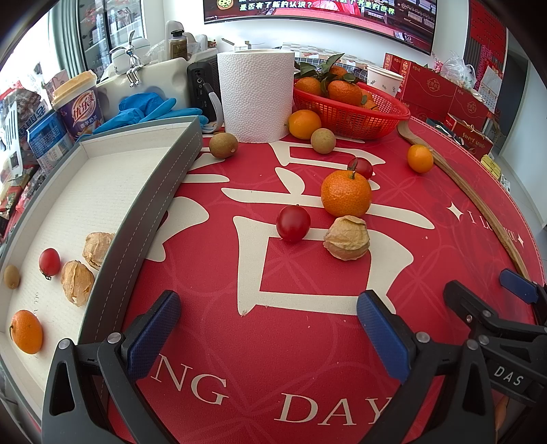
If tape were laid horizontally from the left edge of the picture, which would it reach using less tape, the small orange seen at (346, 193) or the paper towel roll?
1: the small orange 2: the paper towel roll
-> 2: the paper towel roll
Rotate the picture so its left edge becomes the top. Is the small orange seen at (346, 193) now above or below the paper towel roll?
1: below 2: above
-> 1: below
